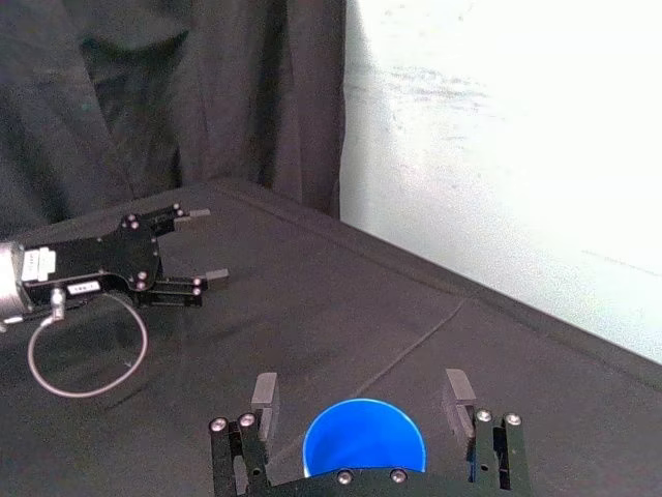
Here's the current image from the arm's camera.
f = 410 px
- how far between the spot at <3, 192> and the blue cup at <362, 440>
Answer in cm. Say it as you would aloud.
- Sixty-nine centimetres
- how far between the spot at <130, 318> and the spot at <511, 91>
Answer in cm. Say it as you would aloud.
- Sixty-three centimetres
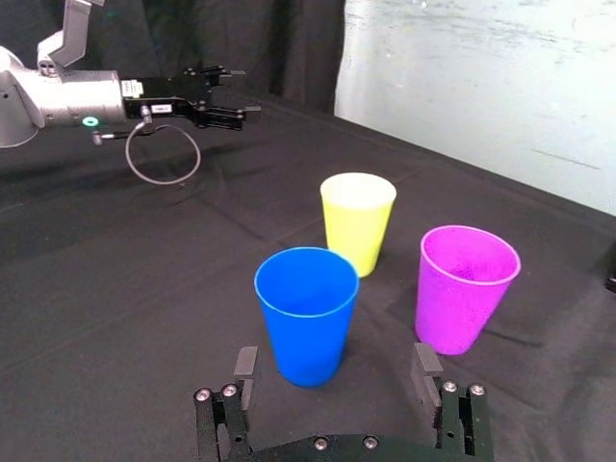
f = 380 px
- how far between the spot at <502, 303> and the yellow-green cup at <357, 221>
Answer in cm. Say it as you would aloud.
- Fifteen centimetres
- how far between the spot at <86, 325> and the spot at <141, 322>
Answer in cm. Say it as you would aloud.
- Four centimetres
